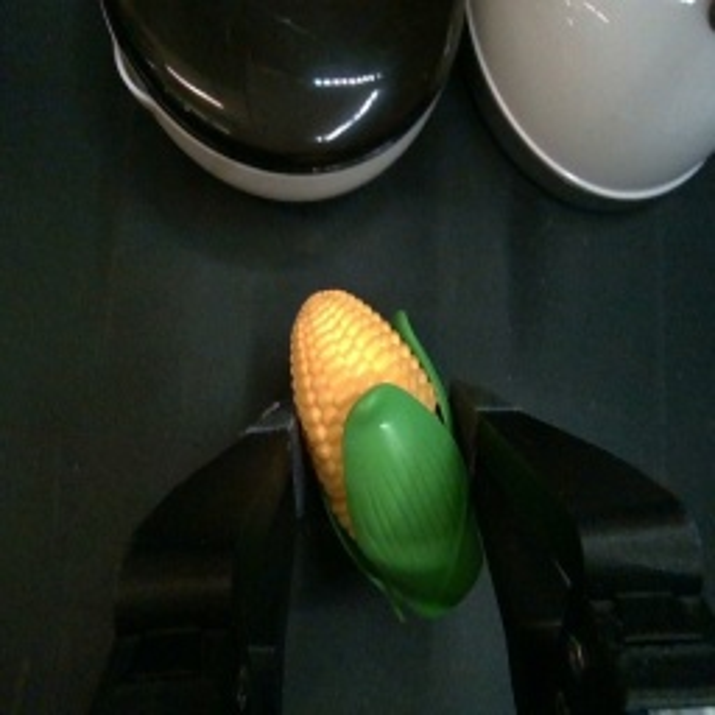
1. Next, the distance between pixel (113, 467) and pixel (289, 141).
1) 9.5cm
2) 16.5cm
1
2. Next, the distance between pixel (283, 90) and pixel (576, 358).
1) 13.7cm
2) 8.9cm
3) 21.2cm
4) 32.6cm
1
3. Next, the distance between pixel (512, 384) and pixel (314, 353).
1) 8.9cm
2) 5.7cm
1
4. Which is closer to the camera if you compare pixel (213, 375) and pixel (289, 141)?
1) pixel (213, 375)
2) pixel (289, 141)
2
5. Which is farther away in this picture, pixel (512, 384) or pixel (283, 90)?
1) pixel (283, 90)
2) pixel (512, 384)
2
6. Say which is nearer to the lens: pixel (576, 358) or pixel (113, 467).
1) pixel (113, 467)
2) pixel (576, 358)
1
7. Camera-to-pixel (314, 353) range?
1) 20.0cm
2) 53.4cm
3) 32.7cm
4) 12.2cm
4
